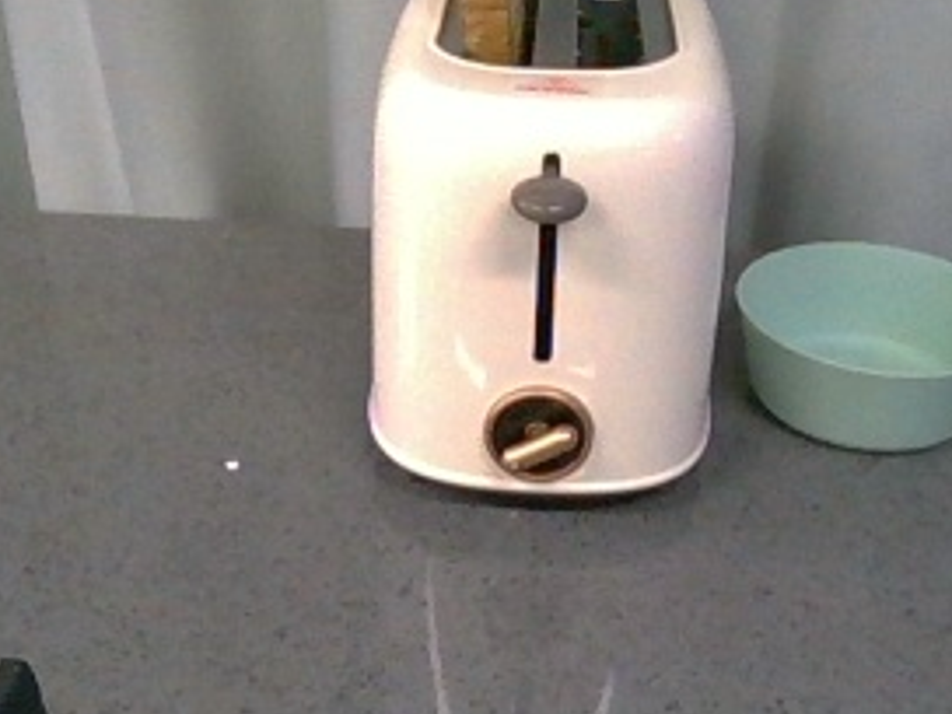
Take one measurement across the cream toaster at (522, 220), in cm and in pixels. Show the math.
Physical size ≈ 12.4 cm
Opposite edges: (374, 212), (723, 232)
Size in pixels = √((723 − 374)² + (232 − 212)²) = 350 px
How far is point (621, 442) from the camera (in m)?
0.514
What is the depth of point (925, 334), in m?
0.643
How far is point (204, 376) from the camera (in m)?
0.638
